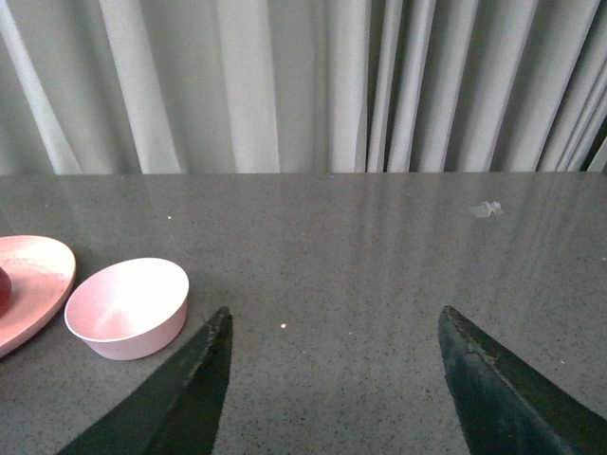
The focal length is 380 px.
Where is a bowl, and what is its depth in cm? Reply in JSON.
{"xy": [126, 307], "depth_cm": 42.5}
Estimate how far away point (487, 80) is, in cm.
63.4
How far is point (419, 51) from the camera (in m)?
0.59
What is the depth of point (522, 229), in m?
0.57
